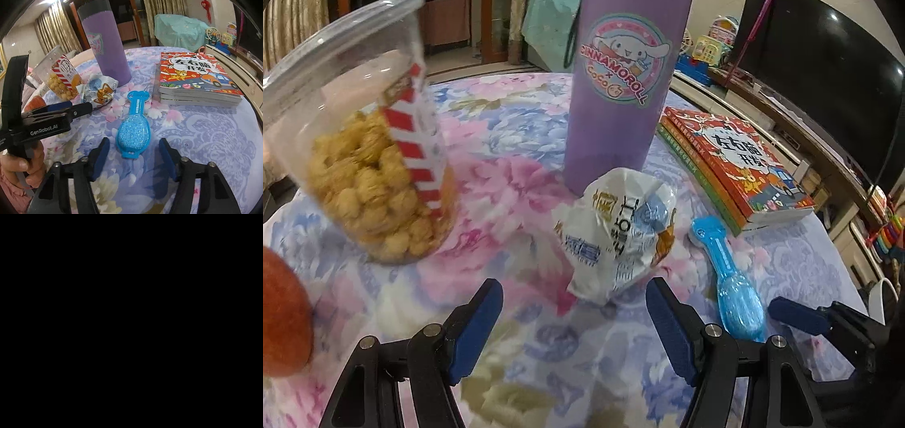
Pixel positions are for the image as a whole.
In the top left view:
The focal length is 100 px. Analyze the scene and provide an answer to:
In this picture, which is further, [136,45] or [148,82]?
[136,45]

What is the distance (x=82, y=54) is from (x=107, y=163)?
1.86 meters

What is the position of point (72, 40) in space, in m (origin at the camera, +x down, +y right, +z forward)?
(-1.645, -1.386, 1.536)

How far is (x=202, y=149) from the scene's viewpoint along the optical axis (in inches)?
3.79

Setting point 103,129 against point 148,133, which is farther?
point 103,129

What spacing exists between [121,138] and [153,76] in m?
0.15

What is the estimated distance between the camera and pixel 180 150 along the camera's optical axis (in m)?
0.10

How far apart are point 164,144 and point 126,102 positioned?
97 millimetres

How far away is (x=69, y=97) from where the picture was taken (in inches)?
9.27

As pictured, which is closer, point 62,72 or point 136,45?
point 62,72

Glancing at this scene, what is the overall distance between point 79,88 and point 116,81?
0.226ft

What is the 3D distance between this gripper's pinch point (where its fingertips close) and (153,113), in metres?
0.05

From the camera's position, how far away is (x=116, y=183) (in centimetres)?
9.3

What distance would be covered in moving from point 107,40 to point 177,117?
0.17 metres

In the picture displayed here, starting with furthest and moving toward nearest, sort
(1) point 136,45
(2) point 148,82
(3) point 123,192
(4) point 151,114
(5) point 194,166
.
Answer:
(1) point 136,45 > (2) point 148,82 > (4) point 151,114 > (3) point 123,192 > (5) point 194,166

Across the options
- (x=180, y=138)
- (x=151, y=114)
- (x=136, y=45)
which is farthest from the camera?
(x=136, y=45)

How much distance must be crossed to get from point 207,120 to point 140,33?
251.6 cm

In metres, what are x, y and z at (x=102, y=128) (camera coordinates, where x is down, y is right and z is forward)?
(0.025, -0.049, 0.151)

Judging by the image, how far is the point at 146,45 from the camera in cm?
200.9

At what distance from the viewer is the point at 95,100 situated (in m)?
0.16

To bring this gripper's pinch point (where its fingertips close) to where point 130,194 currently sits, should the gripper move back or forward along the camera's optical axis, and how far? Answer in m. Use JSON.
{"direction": "back", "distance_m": 0.047}

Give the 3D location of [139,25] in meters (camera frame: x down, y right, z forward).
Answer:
(-1.975, 0.141, 1.660)

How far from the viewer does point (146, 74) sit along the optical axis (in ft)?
0.72

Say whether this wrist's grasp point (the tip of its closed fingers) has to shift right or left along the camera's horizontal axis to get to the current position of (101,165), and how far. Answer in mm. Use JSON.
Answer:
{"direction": "left", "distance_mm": 31}

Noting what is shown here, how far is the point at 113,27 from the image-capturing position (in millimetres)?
127

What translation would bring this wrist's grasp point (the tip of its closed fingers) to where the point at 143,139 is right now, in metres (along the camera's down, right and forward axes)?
(-0.004, 0.010, -0.012)

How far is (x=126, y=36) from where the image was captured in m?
2.59
